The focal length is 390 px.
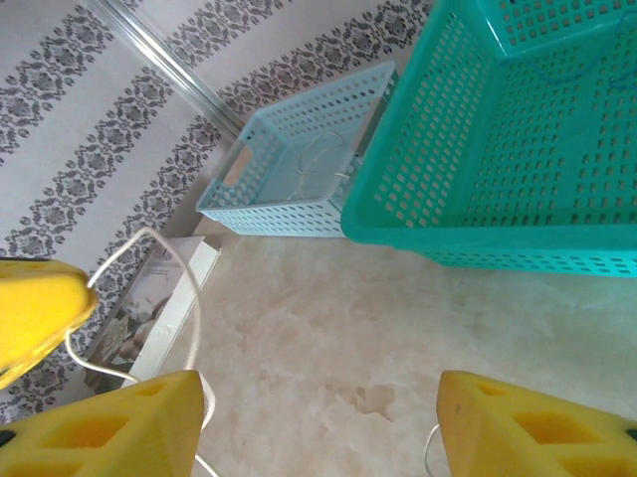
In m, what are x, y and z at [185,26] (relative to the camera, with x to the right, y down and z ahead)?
(-0.238, -0.387, 0.693)

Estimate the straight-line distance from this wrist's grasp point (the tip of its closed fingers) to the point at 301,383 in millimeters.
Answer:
316

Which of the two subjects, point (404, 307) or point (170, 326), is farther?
point (170, 326)

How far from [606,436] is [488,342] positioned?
25.3 cm

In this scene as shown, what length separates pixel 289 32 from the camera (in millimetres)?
619

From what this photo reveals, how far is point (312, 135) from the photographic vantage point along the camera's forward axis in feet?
2.10

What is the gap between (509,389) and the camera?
0.260 ft

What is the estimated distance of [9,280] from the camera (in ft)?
0.46

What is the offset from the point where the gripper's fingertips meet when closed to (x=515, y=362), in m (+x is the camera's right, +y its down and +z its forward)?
(0.140, 0.050, 0.184)

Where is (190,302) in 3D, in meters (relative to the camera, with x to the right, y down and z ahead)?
(-0.192, 0.090, 0.586)

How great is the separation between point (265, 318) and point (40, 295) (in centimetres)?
34.8

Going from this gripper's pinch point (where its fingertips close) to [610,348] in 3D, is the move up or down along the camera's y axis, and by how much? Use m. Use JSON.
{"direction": "down", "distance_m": 0.032}

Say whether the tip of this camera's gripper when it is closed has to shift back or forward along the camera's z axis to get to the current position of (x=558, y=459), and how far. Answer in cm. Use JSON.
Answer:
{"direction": "back", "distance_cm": 3.6}

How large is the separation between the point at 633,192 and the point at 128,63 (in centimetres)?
80.6

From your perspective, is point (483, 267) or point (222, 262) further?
point (222, 262)

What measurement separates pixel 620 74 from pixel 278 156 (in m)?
0.48

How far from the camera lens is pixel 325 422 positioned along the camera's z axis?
13.68 inches

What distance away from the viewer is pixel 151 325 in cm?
56.8

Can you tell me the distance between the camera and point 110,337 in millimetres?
639

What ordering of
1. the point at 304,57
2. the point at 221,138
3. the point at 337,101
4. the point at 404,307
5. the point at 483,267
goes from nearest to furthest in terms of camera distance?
1. the point at 483,267
2. the point at 404,307
3. the point at 337,101
4. the point at 304,57
5. the point at 221,138

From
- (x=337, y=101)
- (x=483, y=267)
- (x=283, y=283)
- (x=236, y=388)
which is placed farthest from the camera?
(x=337, y=101)

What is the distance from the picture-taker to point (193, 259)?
61.0cm

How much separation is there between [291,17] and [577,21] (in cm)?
38.4

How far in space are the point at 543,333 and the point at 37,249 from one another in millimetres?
725

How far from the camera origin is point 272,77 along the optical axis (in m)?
0.72

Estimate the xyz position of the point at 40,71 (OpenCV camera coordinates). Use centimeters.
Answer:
(-46.1, -28.5, 64.1)

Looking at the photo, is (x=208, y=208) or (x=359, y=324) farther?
(x=208, y=208)
